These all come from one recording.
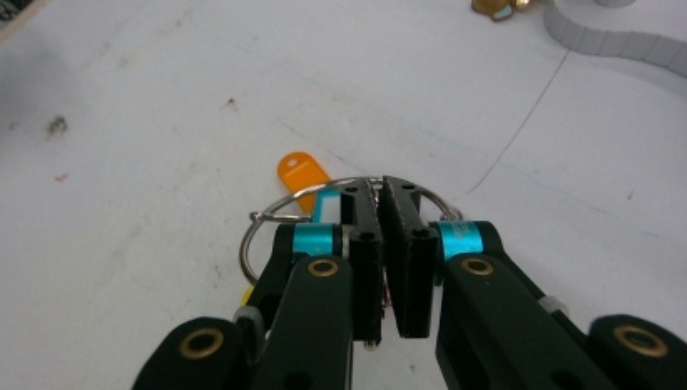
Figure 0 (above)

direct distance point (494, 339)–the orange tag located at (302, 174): 6.2 in.
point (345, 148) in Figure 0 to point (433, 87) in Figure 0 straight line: 2.4 in.
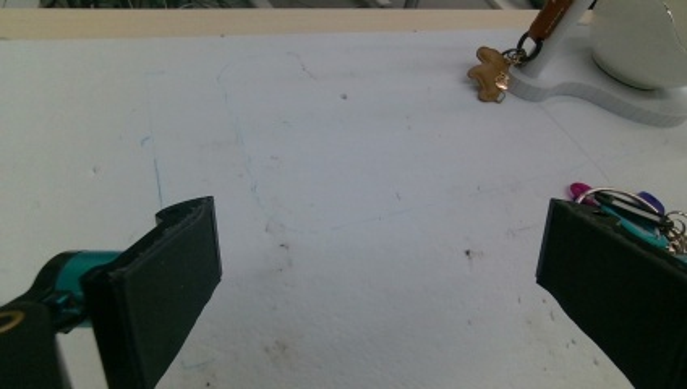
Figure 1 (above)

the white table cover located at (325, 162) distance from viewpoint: 9.6 in.
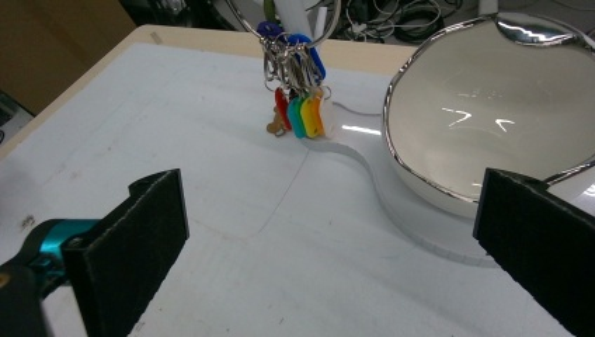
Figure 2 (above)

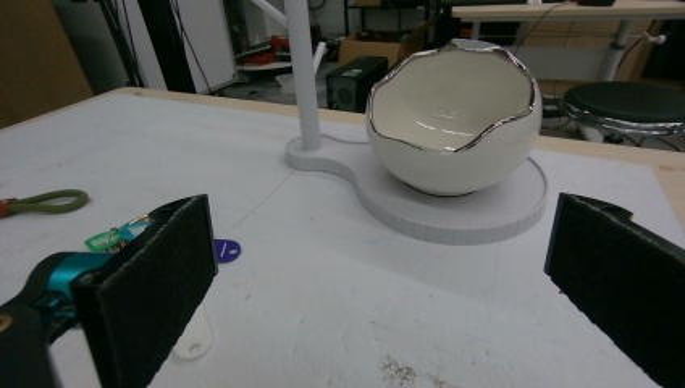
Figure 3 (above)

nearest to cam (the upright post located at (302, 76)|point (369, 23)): The upright post located at (302, 76).
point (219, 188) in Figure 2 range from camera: 12.7 in.
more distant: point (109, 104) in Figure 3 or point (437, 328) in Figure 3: Point (109, 104) in Figure 3.
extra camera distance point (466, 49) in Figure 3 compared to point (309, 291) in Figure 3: 1.7 in.
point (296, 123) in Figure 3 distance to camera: 18.4 in.
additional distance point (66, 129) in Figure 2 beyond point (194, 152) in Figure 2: 4.2 in.
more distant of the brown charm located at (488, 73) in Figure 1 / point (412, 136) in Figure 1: The brown charm located at (488, 73) in Figure 1.
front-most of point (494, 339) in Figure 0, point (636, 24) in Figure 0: Point (494, 339) in Figure 0.
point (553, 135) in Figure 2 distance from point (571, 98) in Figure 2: 0.9 in.
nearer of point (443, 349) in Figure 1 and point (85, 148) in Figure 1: Point (443, 349) in Figure 1.
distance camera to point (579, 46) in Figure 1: 15.8 in.
